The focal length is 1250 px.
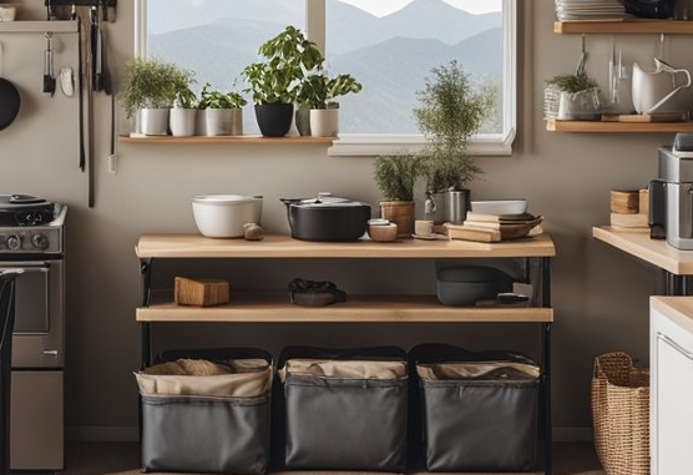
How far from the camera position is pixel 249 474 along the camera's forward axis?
4502 millimetres

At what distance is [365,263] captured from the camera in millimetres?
5028

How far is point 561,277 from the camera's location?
5114 mm

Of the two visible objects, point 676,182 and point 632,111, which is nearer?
point 676,182

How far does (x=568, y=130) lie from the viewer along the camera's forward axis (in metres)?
4.90

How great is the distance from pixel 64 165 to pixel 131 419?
1.06 m

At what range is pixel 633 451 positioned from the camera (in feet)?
14.3

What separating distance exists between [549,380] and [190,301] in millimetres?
1367

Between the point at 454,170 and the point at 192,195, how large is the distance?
1039mm

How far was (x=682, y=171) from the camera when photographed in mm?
4221

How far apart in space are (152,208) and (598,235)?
173 centimetres

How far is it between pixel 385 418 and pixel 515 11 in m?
1.69

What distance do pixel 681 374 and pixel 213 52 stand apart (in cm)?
250

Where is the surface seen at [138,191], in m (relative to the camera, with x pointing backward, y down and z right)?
(-4.97, -0.18, -0.83)

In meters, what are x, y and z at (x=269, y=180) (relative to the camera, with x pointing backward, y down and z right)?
(-5.02, -0.23, -0.31)

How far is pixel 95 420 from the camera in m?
5.00

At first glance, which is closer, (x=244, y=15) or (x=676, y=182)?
(x=676, y=182)

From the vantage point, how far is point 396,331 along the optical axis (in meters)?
5.09

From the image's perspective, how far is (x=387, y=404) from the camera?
457 cm

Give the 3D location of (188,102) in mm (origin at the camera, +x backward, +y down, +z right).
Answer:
(-4888, -530, -620)
